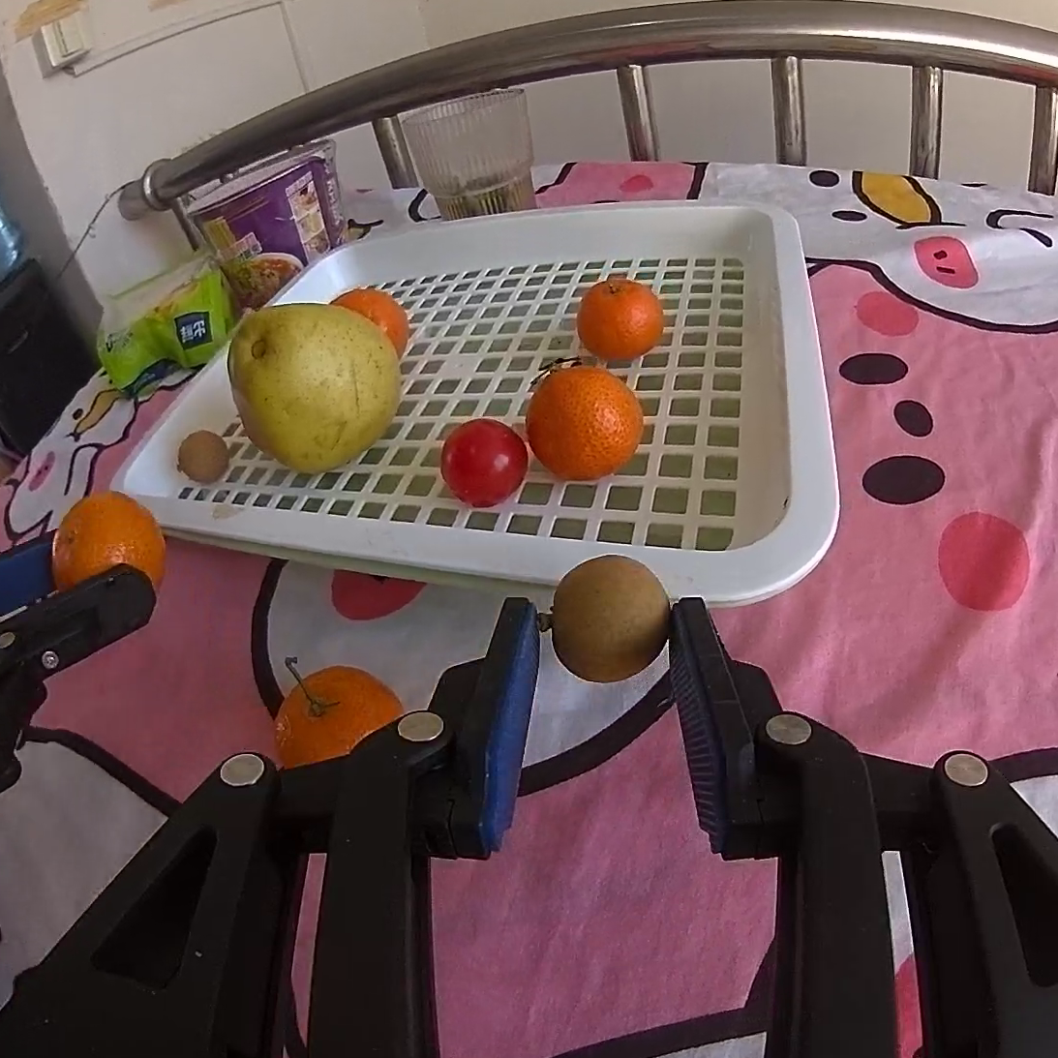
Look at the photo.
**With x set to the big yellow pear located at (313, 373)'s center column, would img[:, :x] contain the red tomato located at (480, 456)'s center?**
no

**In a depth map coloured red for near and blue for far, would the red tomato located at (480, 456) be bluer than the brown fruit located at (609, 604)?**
yes

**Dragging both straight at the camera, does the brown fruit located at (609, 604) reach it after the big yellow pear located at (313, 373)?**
no

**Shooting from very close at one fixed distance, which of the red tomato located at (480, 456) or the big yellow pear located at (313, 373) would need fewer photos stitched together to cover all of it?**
the red tomato

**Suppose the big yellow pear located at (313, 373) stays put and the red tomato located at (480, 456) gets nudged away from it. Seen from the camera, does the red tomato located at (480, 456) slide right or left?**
right

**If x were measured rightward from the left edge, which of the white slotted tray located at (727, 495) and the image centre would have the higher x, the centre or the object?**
the object

